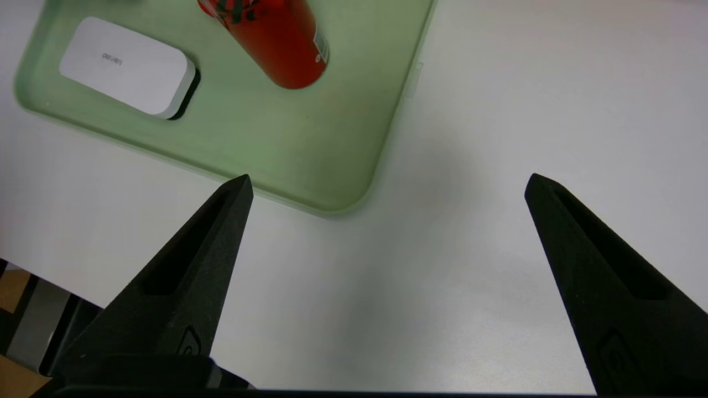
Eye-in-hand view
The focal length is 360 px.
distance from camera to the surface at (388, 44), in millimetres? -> Depth: 289 millimetres.
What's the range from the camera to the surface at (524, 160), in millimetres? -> Roughly 259 millimetres.
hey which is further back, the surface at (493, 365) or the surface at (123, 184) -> the surface at (123, 184)
